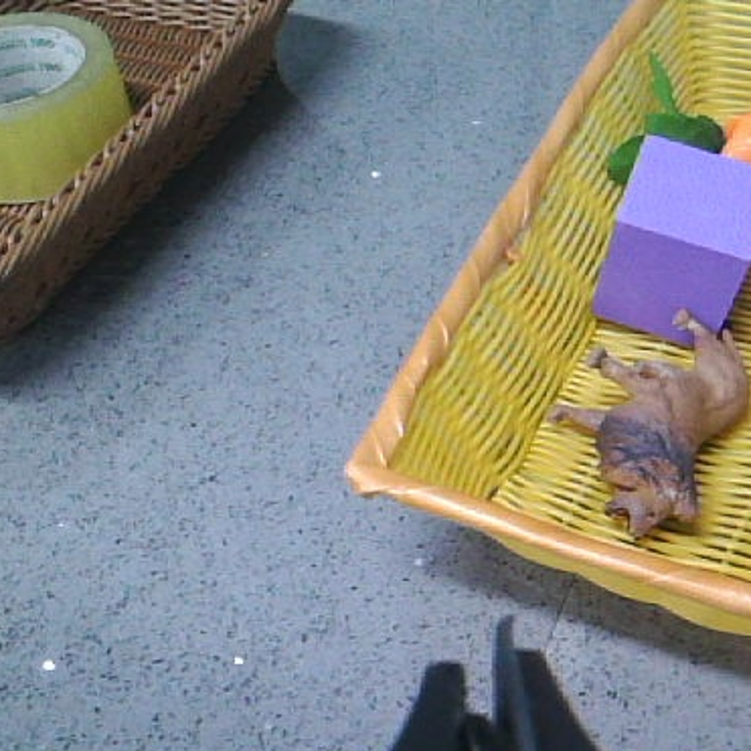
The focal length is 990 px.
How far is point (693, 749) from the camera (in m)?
0.353
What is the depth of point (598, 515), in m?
0.399
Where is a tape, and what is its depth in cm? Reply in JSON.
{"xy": [1, 132], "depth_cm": 50.5}
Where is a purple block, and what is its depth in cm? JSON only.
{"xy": [693, 203], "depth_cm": 42.6}
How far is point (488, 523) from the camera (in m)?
0.323
